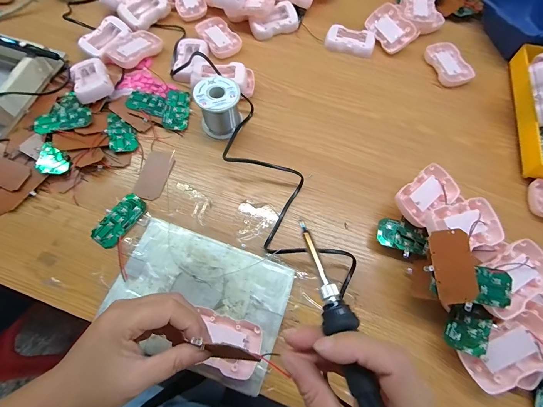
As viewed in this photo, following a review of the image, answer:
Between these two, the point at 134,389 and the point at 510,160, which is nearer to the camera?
the point at 134,389

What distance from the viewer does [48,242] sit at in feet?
1.170

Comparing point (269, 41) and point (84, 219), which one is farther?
point (269, 41)

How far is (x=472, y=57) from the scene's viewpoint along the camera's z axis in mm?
494

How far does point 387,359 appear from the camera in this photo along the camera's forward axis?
143 mm

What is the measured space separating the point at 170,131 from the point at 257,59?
202 millimetres

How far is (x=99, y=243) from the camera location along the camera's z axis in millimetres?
355

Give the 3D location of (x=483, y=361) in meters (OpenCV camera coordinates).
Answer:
(0.222, 0.165, 0.290)

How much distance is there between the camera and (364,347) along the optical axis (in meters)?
0.150

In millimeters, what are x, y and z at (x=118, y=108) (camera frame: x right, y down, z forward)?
(-237, -147, 429)

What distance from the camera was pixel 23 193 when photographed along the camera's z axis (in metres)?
0.377

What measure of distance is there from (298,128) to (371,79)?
16.1 cm

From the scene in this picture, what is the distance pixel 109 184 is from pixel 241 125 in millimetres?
208

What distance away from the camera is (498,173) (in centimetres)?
40.7

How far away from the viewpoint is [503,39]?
479mm

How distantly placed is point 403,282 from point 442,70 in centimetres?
37.4

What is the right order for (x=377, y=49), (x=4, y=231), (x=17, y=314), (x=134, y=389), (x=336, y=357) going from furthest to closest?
(x=17, y=314) → (x=377, y=49) → (x=4, y=231) → (x=134, y=389) → (x=336, y=357)

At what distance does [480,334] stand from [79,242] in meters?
0.477

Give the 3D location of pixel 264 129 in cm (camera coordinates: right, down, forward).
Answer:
(-1.1, -11.6, 43.0)

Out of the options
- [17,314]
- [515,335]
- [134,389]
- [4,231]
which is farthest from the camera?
[17,314]

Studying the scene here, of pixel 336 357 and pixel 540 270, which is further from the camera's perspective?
pixel 540 270

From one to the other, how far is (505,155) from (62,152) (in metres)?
0.646

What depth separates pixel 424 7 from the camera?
0.499 meters
